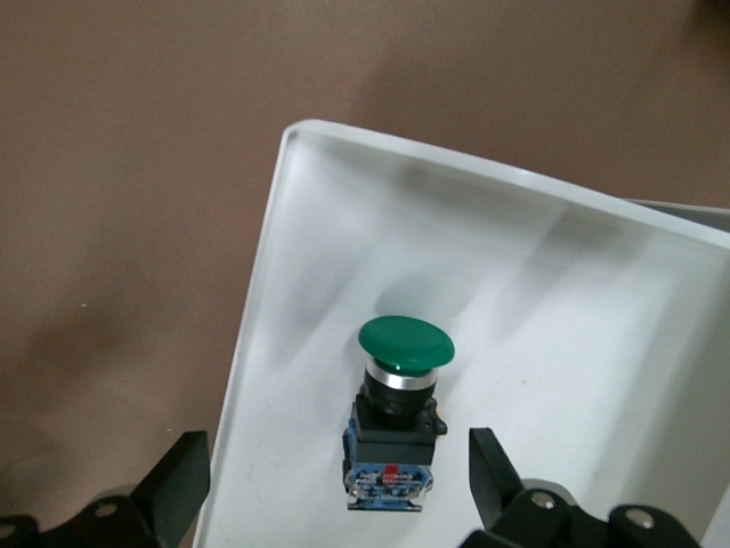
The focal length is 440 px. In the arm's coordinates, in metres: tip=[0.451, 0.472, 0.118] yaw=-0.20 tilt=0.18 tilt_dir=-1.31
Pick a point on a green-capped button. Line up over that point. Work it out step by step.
Green-capped button: pixel (399, 411)
Going straight down, the gripper lands at: (335, 382)
Gap right in the image ≈ 0.025 m
Gap up in the image ≈ 0.002 m
Image right, in the arm's axes = (cos(yaw), sin(yaw)) = (cos(-0.20), sin(-0.20)) = (0.980, -0.199)
Image up, in the arm's axes = (-sin(yaw), cos(yaw)) = (0.199, 0.980)
Move = gap right × image right + gap up × image up = 0.025 × (0.980, -0.199) + 0.002 × (0.199, 0.980) = (0.025, -0.003) m
Target = tip + move = (0.451, 0.472) + (0.025, -0.003) = (0.476, 0.469) m
Length of the move = √(0.025² + (-0.003)²) = 0.025 m
Lined up before the move (within 0.02 m)? 0.025 ≥ 0.02, so no
